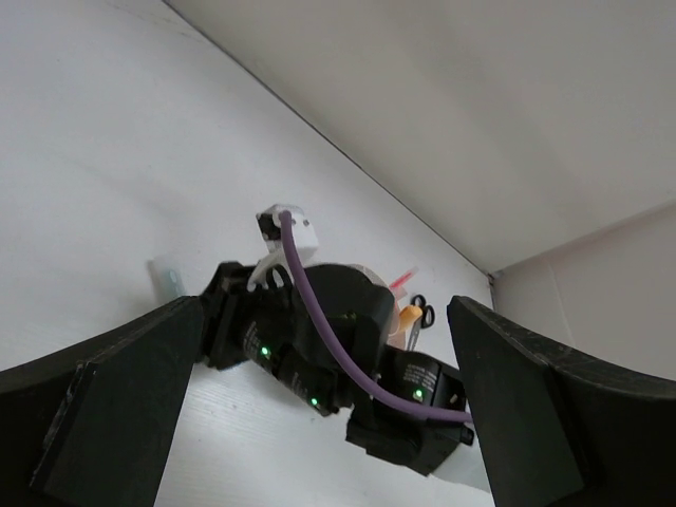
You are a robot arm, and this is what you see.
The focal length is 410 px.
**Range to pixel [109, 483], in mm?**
92

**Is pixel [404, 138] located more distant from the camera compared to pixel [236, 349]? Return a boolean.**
true

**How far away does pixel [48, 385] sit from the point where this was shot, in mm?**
73

